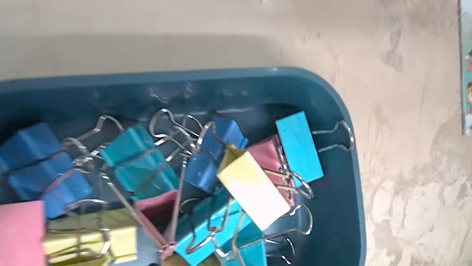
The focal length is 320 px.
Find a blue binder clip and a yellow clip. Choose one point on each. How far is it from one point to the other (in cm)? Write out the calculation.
Blue binder clip: at (30, 157), depth ≈ 18.2 cm
Yellow clip: at (241, 174), depth ≈ 20.8 cm
Difference across the image ≈ 11.8 cm
Depth difference = 20.8 - 18.2 = 2.6 cm
Distance = √(difference across the image² + depth difference²) = √(11.8² + 2.6²) = 12.1 cm
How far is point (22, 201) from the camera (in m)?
0.19
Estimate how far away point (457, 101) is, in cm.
36.9
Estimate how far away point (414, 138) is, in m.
0.34
